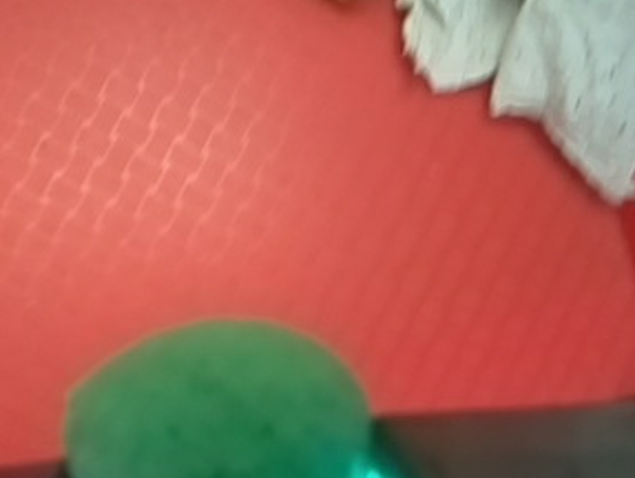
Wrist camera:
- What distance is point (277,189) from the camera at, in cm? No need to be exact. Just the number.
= 21
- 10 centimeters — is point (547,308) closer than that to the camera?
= No
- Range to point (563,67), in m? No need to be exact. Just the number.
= 0.20
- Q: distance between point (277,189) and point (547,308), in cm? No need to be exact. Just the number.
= 9
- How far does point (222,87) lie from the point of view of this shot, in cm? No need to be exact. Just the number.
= 21
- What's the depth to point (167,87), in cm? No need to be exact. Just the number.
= 21
